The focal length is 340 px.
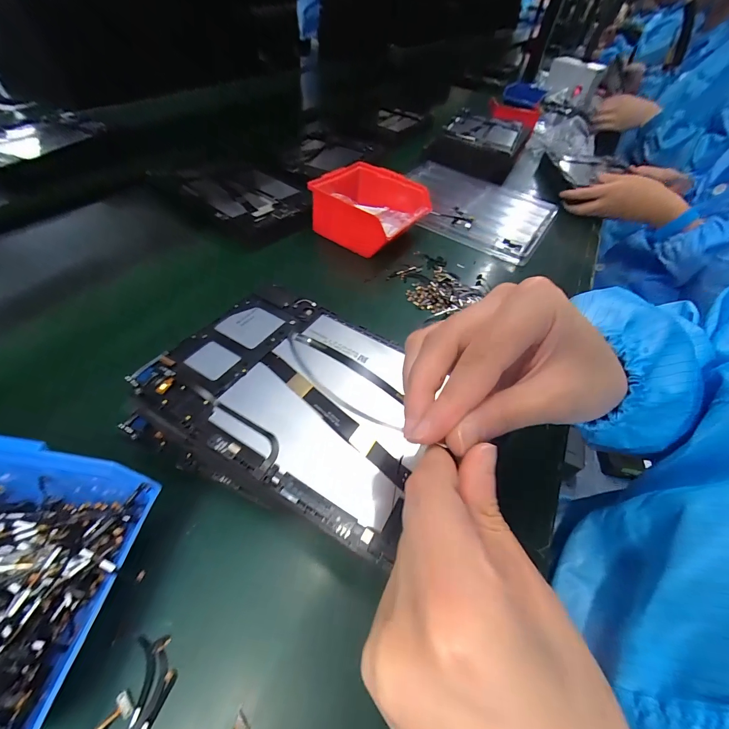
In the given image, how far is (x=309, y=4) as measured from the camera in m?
1.77

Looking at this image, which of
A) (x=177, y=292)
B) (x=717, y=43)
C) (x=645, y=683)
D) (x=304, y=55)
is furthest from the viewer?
(x=304, y=55)

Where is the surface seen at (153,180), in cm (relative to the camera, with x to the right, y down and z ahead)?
(-32.4, -28.4, 52.1)

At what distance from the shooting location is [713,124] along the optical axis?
74.0 cm

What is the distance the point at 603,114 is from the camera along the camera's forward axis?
2.728 feet

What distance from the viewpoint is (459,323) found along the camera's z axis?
0.15 meters

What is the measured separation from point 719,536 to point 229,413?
0.27 metres

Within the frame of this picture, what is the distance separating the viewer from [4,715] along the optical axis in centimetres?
15.3

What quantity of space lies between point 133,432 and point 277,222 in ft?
1.08

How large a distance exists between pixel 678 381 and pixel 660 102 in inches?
45.53

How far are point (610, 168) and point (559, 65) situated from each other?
682 millimetres

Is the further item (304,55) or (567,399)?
(304,55)

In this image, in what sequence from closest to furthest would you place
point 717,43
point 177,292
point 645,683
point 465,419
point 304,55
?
point 465,419
point 645,683
point 177,292
point 717,43
point 304,55

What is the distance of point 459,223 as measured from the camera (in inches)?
20.47

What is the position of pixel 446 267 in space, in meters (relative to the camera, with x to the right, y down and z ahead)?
(0.111, -0.131, 0.459)

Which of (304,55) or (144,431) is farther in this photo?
(304,55)

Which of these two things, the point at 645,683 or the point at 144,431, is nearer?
the point at 645,683

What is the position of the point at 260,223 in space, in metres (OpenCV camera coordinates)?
(-0.140, -0.190, 0.455)

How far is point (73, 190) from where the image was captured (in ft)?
1.98

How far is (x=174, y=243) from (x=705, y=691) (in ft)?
2.12

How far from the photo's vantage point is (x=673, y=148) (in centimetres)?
77.8

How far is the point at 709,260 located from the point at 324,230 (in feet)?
1.87

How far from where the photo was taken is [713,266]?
51.7 cm
